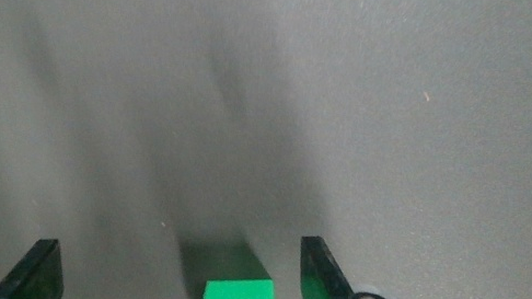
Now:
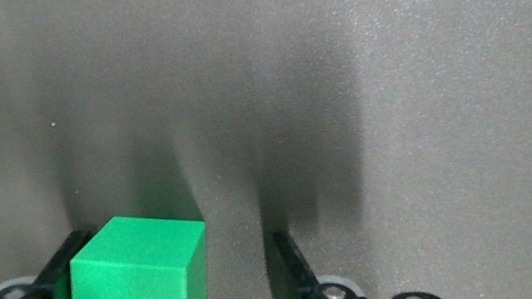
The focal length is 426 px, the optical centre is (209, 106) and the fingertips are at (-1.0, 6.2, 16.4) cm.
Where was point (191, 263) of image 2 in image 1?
out of view
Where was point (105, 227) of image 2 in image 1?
[206, 290]
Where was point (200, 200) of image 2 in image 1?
[265, 261]
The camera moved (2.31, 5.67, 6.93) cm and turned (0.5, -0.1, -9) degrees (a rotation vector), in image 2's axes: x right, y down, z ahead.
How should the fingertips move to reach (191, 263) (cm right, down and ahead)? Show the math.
In image 1: out of view, so can't triangulate
Estimated depth: about 12.8 cm
Right of the camera = (x - centre x) * depth / focal length = (191 - 209) * 12.8 / 426 = -0.5 cm
Down from the camera = (y - centre y) * depth / focal length = (263 - 106) * 12.8 / 426 = 4.7 cm
From the fingertips = (right, down, depth) - fingertips = (-0.5, 4.7, 12.8) - (-1.0, 6.2, 16.4) = (0.5, -1.5, -3.6) cm
If I closed now, would that point be between the fingertips? maybe
